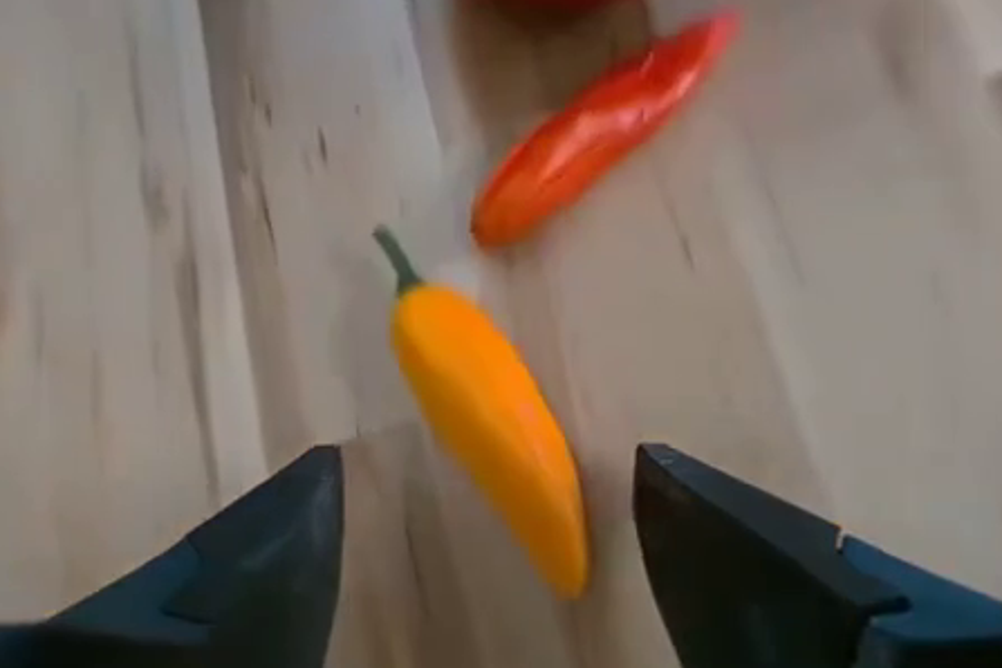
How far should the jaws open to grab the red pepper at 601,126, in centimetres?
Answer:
Just about 1.3 cm.
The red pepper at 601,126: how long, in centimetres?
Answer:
It's 5.9 cm long.
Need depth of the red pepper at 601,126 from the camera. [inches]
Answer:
The camera is 4.7 in from the red pepper at 601,126.
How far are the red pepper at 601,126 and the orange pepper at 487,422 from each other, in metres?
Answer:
roughly 0.052 m
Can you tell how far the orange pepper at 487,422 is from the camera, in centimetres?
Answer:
11.2 cm, roughly.
